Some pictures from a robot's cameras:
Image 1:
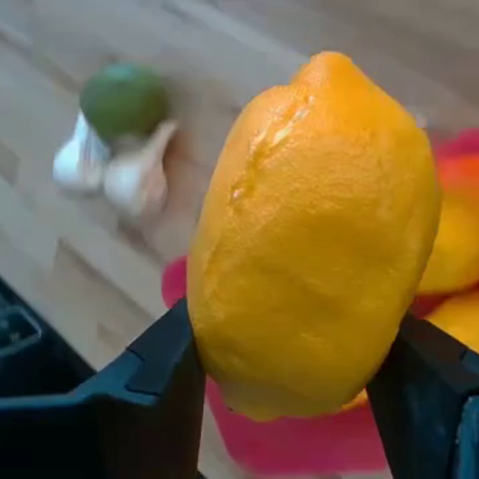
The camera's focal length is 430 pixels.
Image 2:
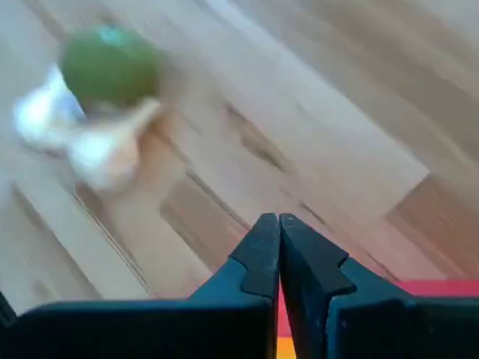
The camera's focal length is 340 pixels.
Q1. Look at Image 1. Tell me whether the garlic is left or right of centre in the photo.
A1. left

